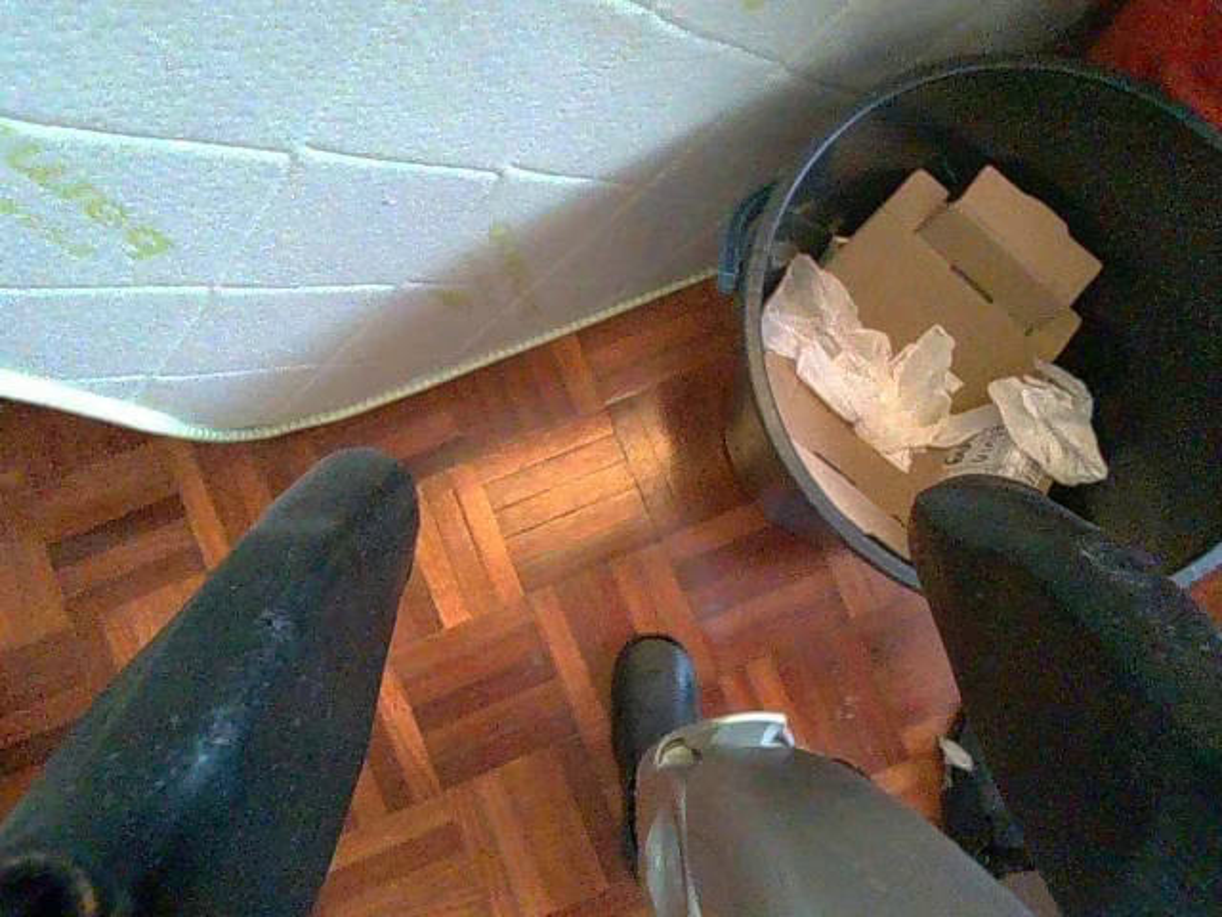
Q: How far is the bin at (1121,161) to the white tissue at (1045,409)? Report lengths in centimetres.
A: 15.2
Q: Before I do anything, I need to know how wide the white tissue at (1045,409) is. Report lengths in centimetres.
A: 5.4
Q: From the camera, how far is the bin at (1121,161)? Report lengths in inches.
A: 17.1
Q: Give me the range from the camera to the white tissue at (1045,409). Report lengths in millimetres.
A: 494
